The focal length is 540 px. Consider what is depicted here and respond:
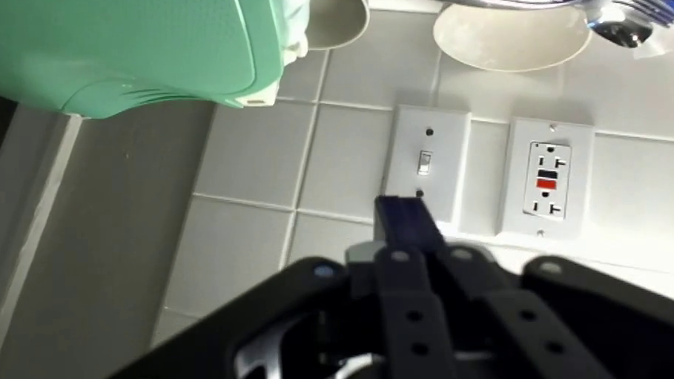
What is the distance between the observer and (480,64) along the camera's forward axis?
1.658 feet

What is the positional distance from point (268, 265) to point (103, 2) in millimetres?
337

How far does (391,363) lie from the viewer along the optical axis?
0.286ft

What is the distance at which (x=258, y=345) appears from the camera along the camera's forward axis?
0.323 feet

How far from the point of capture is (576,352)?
0.301ft

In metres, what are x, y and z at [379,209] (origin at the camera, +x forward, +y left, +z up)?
(0.160, -0.012, -0.006)

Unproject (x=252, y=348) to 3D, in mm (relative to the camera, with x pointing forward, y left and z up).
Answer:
(97, 15, -28)

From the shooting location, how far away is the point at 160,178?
1.782 feet

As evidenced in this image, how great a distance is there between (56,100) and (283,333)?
23.7 centimetres

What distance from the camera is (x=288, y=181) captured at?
51.6cm

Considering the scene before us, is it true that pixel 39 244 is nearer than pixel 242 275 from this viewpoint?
No

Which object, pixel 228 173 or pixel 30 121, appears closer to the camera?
pixel 228 173

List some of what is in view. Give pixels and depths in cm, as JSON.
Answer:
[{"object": "red button", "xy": [546, 182], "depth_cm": 47.4}, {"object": "white toggle switch", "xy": [425, 162], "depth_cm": 49.5}]

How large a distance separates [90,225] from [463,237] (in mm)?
364

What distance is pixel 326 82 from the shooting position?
21.18 inches

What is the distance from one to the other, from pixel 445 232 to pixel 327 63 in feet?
0.672

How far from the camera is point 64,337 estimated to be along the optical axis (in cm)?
51.1

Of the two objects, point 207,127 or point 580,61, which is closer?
point 580,61
